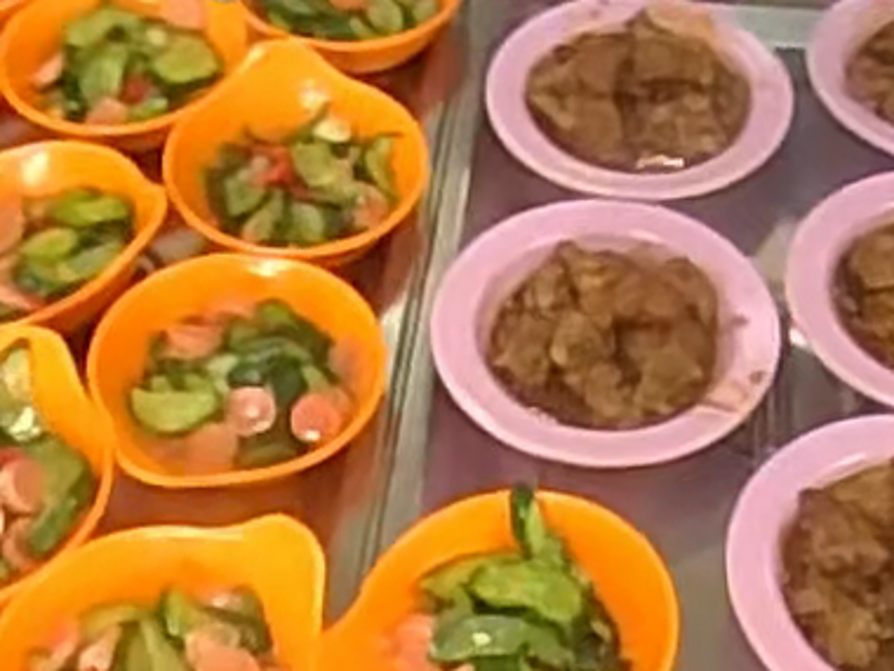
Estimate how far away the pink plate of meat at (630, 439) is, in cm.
70.2
